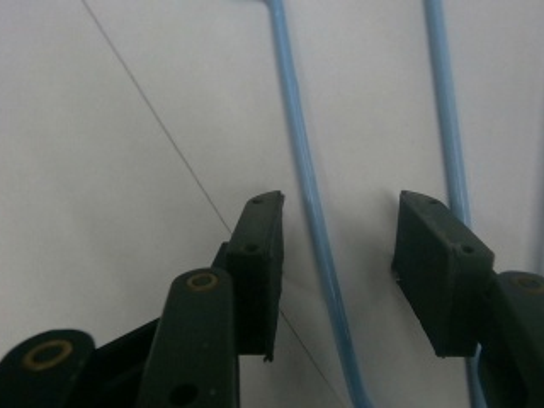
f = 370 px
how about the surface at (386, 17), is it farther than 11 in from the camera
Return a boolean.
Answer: false
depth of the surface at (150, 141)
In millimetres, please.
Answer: The camera is 124 mm from the surface at (150, 141).
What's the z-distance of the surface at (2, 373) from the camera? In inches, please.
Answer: Roughly 2.1 in from the viewpoint.
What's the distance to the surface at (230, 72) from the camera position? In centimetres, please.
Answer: Estimated at 12.2 cm.
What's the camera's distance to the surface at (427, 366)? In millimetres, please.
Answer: Depth: 103 mm.
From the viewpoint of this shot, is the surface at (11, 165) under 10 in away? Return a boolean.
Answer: true
